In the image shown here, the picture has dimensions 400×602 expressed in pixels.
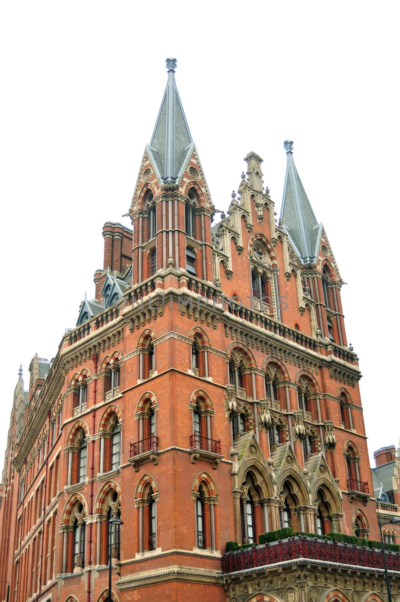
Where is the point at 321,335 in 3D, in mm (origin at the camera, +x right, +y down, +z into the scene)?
(8884, 2536, 51344)

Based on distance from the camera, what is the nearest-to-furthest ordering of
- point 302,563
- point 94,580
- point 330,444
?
point 302,563 → point 94,580 → point 330,444

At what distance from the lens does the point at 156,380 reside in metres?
39.4

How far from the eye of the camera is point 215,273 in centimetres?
4484

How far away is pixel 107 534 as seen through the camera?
4062cm

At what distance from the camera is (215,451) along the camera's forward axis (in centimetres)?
3856

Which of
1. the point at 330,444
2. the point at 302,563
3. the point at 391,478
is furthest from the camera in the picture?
the point at 391,478

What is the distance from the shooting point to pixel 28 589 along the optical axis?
53594 mm

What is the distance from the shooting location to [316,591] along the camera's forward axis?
33156 mm

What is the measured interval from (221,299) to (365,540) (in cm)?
1617

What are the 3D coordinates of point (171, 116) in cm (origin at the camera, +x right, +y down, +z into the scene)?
(-201, -1299, 4950)

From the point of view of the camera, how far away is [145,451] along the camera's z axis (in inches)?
1505

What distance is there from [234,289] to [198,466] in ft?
43.1

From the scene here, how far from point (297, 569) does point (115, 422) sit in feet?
48.8

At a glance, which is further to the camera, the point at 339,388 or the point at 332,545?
the point at 339,388

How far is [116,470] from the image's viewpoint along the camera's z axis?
40406 millimetres

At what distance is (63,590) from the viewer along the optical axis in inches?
1639

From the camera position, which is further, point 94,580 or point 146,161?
point 146,161

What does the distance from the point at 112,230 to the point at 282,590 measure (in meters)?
33.9

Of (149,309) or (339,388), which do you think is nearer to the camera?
(149,309)

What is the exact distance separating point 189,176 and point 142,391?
14794 millimetres

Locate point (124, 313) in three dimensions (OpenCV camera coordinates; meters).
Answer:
(-4.60, 0.79, 42.81)

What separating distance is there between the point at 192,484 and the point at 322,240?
26995mm
